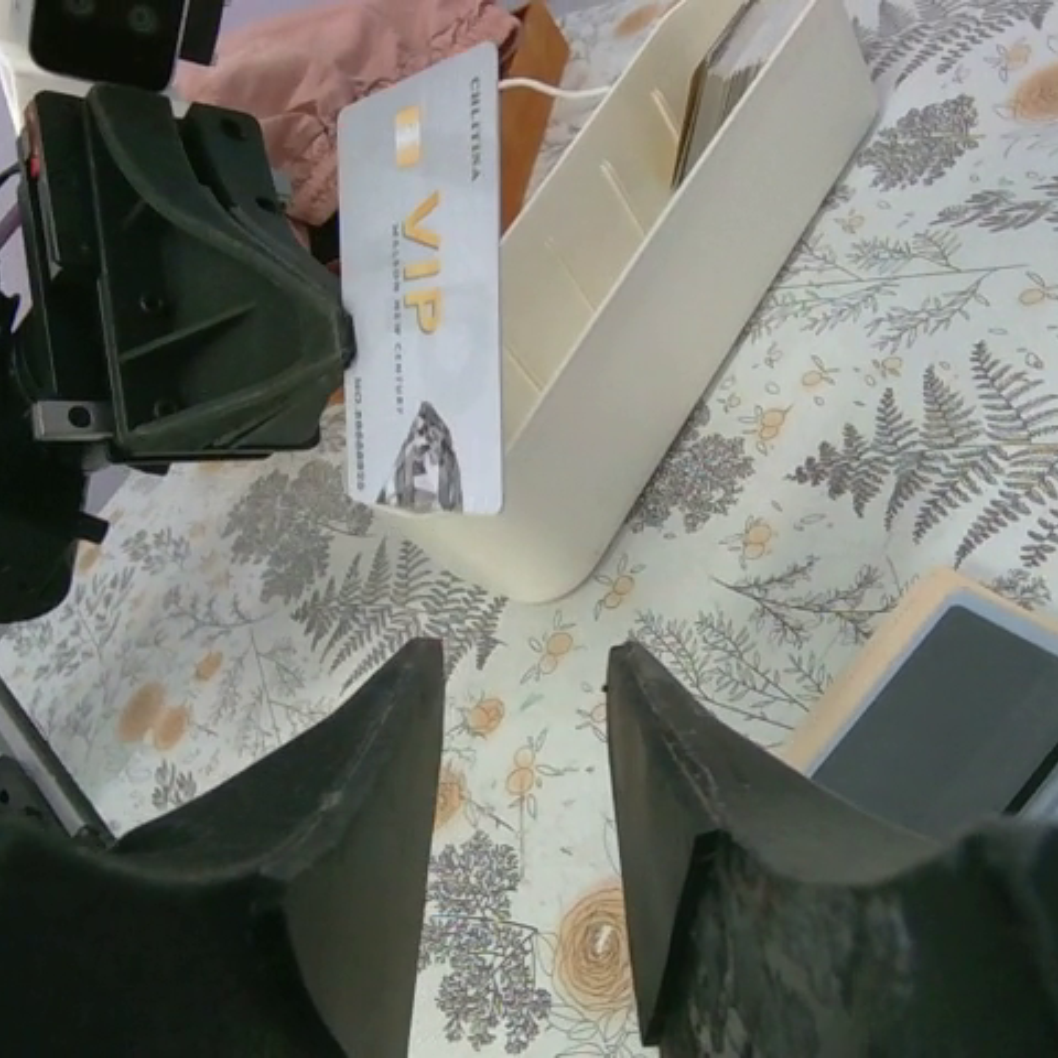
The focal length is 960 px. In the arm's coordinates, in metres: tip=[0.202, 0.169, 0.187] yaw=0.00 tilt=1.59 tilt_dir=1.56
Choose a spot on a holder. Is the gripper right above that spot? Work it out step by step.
Holder: at (997, 728)
Spot straight below the gripper: (901, 964)
Error right in the picture: about 0.045 m
Error up in the picture: about 0.056 m
Picture right, in the arm's axes = (cos(yaw), sin(yaw)) = (cos(0.00), sin(0.00)) = (1.000, 0.000)
Picture up, in the arm's axes = (-sin(yaw), cos(yaw)) = (0.000, 1.000)
Move = error right * picture right + error up * picture up = 0.045 * (1.000, 0.000) + 0.056 * (0.000, 1.000) = (0.045, 0.056) m
New position = tip + move = (0.202, 0.169) + (0.045, 0.056) = (0.247, 0.225) m
Length of the move = sqrt(0.045^2 + 0.056^2) = 0.072 m
Lined up (within 0.02 m)? 0.072 >= 0.02, so no
